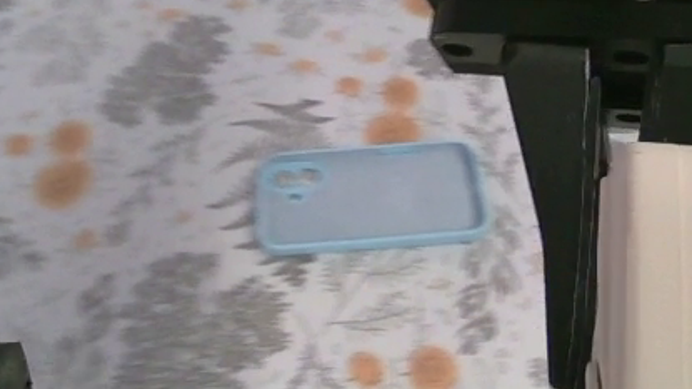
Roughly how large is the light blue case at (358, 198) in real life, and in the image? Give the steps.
True size ≈ 15.7 cm
Endpoints: (255, 206), (483, 189)
Apparent size = √((483 - 255)² + (206 - 189)²) = 229 px
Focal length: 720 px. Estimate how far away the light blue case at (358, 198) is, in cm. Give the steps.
Depth = focal length · true size / apparent size = 720 · 15.7 / 229 = 49.4 cm
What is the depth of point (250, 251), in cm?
47.5
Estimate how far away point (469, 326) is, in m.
0.438
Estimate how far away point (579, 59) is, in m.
0.157
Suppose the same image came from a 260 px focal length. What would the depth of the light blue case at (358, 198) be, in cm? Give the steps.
Depth = focal length · true size / apparent size = 260 · 15.7 / 229 = 17.8 cm
